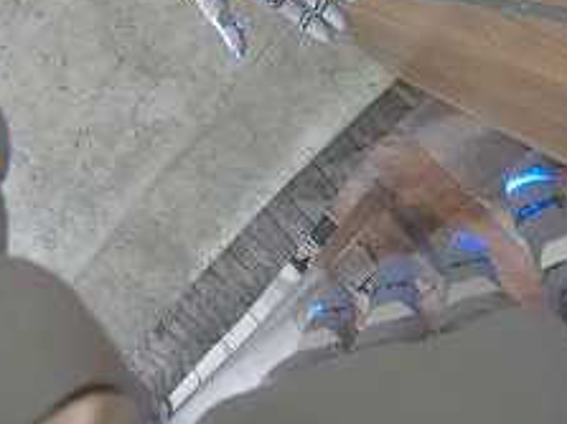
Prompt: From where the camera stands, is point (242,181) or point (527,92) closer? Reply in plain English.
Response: Point (527,92) is closer.

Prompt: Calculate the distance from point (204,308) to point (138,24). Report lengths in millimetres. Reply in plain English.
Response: Around 476 mm, point to point.

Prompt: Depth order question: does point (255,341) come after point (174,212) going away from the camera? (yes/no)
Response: no

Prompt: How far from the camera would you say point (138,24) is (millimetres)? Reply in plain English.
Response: Looks like 900 mm.

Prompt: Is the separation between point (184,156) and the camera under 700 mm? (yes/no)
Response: no

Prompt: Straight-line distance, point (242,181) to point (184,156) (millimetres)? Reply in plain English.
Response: Close to 125 mm.

